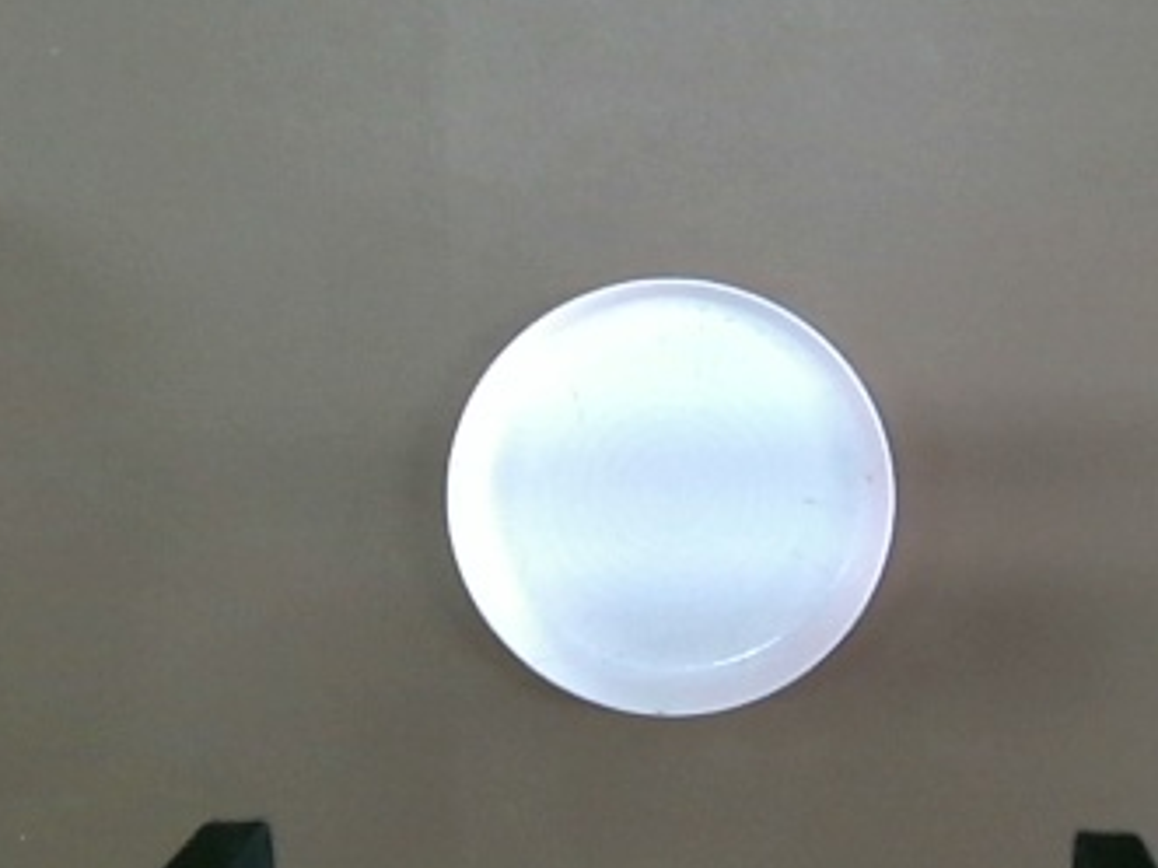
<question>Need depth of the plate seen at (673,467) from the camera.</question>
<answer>576 mm.</answer>
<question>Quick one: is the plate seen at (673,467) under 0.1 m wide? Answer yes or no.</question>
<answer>No.</answer>
